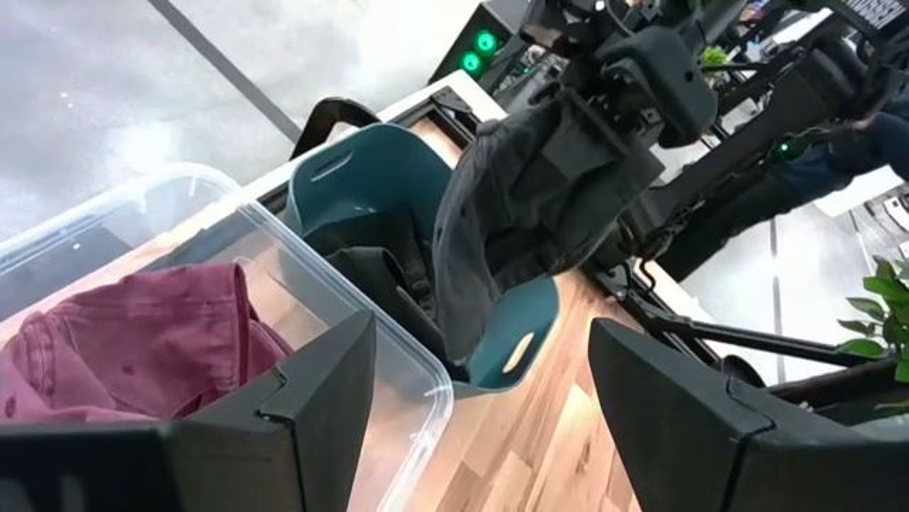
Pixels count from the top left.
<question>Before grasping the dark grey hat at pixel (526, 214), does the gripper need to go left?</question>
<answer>no</answer>
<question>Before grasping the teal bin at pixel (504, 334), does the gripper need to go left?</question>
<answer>no</answer>
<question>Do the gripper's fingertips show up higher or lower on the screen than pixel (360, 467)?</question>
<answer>higher</answer>
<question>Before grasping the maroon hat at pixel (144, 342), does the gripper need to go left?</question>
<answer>yes</answer>
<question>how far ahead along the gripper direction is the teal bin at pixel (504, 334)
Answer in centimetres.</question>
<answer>37.3 cm</answer>
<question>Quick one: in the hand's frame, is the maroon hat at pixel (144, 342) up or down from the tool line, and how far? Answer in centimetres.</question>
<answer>10.9 cm down</answer>
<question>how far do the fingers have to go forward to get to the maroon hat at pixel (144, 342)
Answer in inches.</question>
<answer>7.3 in</answer>
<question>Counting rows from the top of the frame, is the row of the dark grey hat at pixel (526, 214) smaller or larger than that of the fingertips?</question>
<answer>smaller</answer>
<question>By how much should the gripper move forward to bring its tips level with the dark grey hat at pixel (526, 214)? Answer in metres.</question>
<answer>0.222 m</answer>
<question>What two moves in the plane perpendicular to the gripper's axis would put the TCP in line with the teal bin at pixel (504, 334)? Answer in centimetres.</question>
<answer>4.3 cm right and 20.7 cm down</answer>
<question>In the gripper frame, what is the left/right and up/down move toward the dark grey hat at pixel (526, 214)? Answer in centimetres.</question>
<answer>3.7 cm right and 2.6 cm down</answer>
